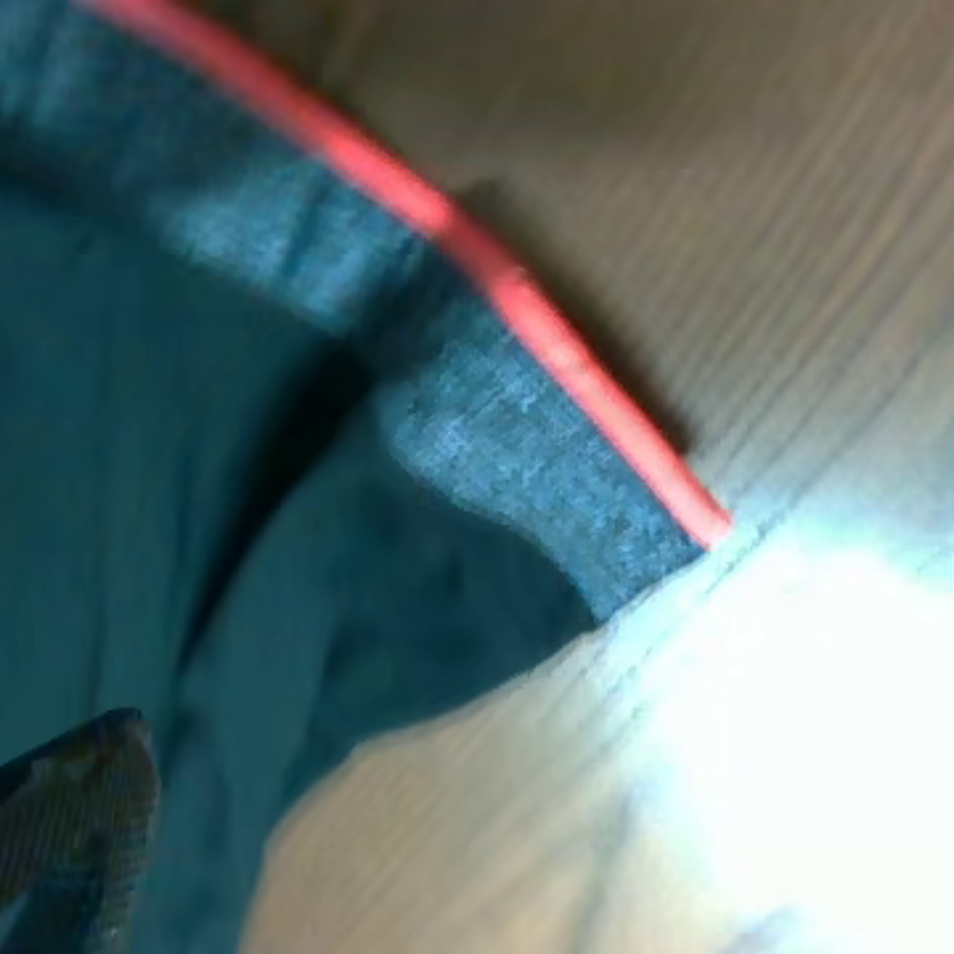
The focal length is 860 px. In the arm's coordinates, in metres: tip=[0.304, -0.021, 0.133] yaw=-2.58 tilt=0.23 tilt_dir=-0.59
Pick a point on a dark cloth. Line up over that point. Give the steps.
Dark cloth: pixel (168, 465)
Going straight down, the gripper lands at: (619, 506)
Offset right in the image ~ -0.132 m
Offset up in the image ~ 0.003 m
Image right, in the arm's axes = (cos(yaw), sin(yaw)) = (cos(-2.58), sin(-2.58)) = (-0.846, -0.533)
Image up, in the arm's axes = (-sin(yaw), cos(yaw)) = (0.533, -0.846)
Move = offset right * image right + offset up * image up = -0.132 * (-0.846, -0.533) + 0.003 * (0.533, -0.846) = (0.113, 0.068) m
New position = tip + move = (0.304, -0.021) + (0.113, 0.068) = (0.417, 0.047) m
Distance to move = sqrt(0.113**2 + 0.068**2) = 0.132 m
Lined up to begin with (within 0.02 m)? 0.132 >= 0.02, so no
